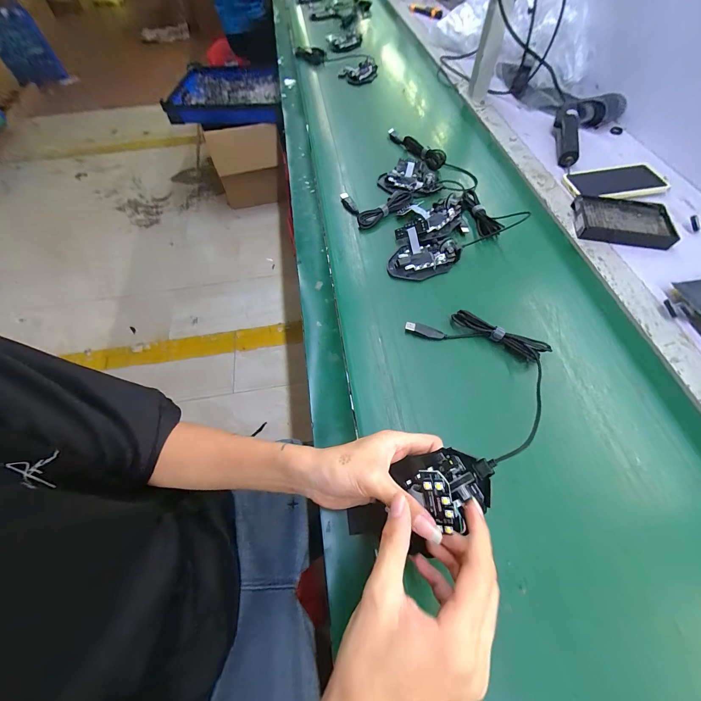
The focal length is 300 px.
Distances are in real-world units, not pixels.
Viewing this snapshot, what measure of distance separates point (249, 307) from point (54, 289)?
96.7 cm

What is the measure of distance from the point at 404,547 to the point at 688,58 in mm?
1230

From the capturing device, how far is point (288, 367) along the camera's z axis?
47.08 inches

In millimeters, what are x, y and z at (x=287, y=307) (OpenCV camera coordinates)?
(-279, -189, 1337)

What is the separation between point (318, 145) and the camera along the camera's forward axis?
2.307ft

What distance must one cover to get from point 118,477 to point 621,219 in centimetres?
77.7

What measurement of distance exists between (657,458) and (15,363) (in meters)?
0.600

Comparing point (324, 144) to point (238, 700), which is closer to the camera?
point (238, 700)

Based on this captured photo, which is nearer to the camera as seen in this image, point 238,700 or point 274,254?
point 238,700

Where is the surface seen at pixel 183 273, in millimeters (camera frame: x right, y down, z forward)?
(-818, -377, 1483)

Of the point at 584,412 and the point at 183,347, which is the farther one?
the point at 183,347

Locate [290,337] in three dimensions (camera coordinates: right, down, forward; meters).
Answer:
(-0.254, -0.054, 1.273)

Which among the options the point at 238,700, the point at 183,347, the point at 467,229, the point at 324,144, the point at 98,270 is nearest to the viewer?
the point at 238,700

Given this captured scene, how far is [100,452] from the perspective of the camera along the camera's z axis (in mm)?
275

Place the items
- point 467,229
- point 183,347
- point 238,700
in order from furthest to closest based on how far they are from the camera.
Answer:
point 183,347 > point 467,229 > point 238,700

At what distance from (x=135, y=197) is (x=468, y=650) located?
2229mm

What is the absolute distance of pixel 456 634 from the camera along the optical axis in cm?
17.5

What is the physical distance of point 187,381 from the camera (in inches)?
46.22

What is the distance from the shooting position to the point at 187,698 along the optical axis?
319mm

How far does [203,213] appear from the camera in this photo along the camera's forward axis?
167.1cm

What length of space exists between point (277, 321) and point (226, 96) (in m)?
1.105

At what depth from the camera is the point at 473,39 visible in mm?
835

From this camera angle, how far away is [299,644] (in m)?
0.397
